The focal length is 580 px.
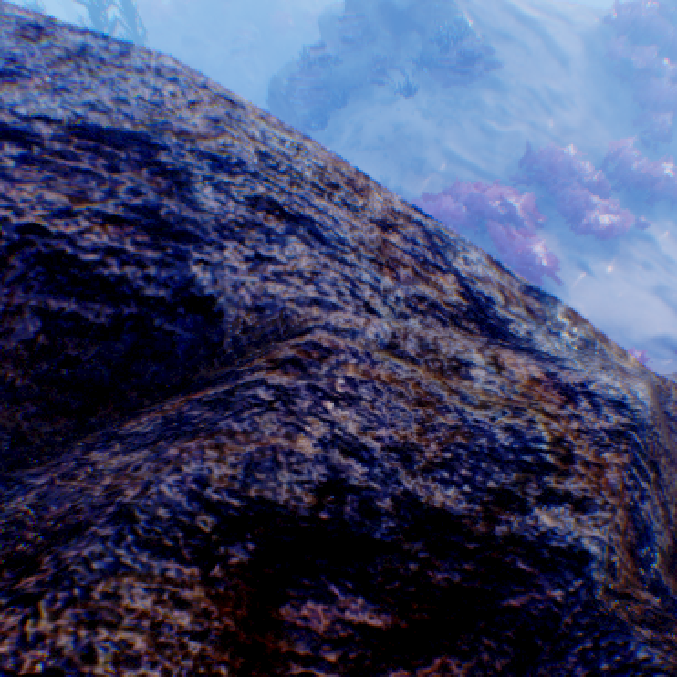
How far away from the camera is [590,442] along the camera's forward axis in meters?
1.58

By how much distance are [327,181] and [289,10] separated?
27817mm

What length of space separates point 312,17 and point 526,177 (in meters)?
16.9

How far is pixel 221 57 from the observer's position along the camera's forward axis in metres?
25.4

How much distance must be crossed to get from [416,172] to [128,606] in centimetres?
1333

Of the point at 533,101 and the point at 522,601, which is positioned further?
the point at 533,101

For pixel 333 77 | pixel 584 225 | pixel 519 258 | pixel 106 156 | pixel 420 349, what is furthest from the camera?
pixel 333 77

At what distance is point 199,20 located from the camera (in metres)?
27.6

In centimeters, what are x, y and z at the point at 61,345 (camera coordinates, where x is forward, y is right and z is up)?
(148, -66, -3)

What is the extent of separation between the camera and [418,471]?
4.48ft

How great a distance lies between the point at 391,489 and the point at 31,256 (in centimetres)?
103

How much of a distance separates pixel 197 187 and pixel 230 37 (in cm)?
2786

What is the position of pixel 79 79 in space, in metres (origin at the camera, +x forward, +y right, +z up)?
(1.97, -0.77, 0.77)

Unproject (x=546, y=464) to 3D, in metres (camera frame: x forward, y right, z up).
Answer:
(1.49, 0.56, -0.34)

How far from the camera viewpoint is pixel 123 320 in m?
1.52

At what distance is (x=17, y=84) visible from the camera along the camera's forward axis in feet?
6.17

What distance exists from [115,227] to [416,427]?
0.93 meters

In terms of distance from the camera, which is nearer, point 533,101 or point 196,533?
point 196,533

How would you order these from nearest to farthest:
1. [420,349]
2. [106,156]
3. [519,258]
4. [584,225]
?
[420,349]
[106,156]
[519,258]
[584,225]

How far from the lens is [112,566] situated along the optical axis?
103 cm

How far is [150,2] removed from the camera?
29973 mm

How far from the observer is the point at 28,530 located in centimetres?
118

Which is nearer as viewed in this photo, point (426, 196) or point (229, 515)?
point (229, 515)
